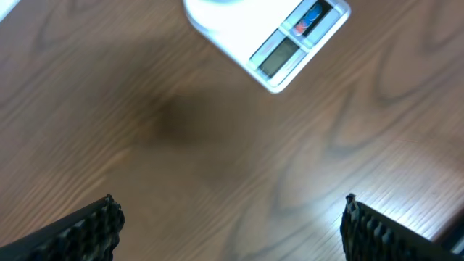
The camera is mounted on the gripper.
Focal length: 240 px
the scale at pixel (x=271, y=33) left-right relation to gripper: right
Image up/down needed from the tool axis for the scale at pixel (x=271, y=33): up
